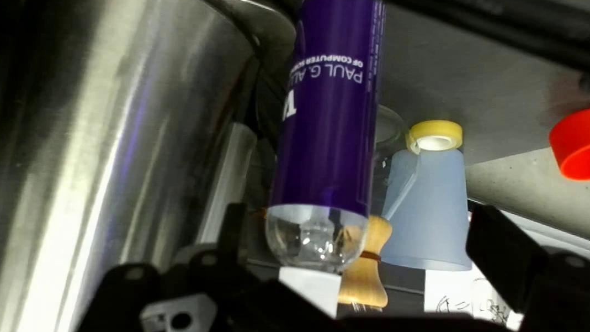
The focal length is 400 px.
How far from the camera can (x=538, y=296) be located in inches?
3.67

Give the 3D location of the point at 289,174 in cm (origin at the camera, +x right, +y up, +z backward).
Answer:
(-0.2, -0.4, -17.9)

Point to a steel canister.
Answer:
[96, 157]

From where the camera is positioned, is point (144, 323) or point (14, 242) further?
point (14, 242)

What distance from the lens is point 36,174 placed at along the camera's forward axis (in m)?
0.196

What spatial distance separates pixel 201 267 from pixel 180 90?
5.40 inches

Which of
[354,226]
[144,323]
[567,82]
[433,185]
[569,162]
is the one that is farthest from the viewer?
[433,185]

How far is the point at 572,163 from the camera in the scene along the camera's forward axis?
0.318 meters

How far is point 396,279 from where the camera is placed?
1.496 ft

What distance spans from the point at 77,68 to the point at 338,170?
0.145 meters

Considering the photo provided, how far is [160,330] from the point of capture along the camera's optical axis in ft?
0.354

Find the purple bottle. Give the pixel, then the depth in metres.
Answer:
(328, 102), 0.183 metres

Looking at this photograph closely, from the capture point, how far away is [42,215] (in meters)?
0.193

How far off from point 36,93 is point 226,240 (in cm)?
14.9

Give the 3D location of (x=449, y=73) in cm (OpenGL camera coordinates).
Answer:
(11.2, 6.7, -29.7)

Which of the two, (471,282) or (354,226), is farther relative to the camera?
(471,282)

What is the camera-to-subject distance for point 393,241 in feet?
1.254

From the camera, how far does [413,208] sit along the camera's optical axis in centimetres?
38.0
